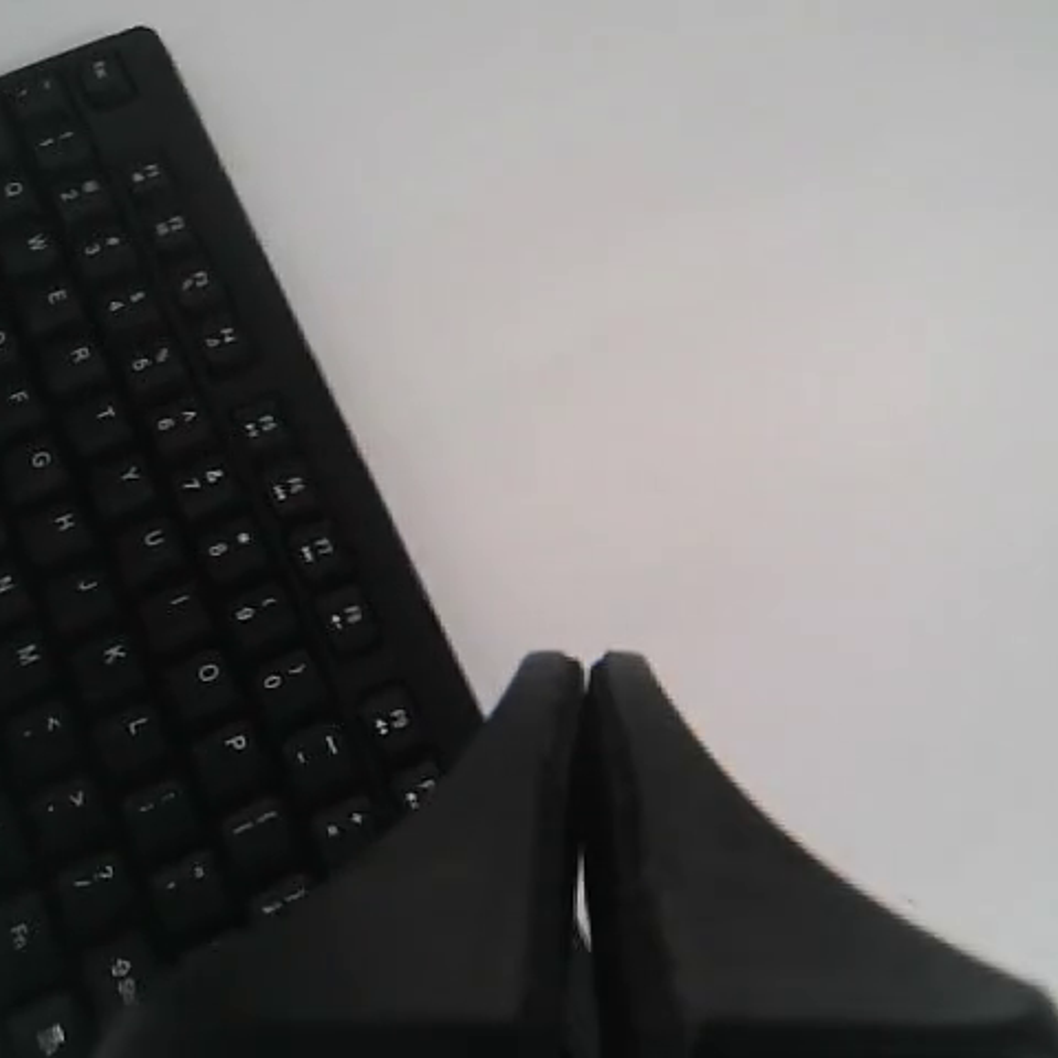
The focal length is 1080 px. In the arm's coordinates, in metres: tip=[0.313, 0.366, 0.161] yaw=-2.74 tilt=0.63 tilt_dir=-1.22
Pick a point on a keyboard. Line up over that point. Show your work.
Keyboard: pixel (164, 673)
Going straight down, the gripper lands at: (537, 789)
Gap right in the picture ≈ -0.093 m
Gap up in the picture ≈ 0.025 m
Picture right, in the arm's axes = (cos(yaw), sin(yaw)) = (cos(-2.74), sin(-2.74)) = (-0.920, -0.391)
Picture up, in the arm's axes = (-sin(yaw), cos(yaw)) = (0.391, -0.920)
Move = gap right × picture right + gap up × picture up = -0.093 × (-0.920, -0.391) + 0.025 × (0.391, -0.920) = (0.095, 0.013) m
Goal = tip + move = (0.313, 0.366) + (0.095, 0.013) = (0.408, 0.379) m
Distance to move = √(0.095² + 0.013²) = 0.096 m
Lined up before moving (within 0.02 m)? 0.096 ≥ 0.02, so no
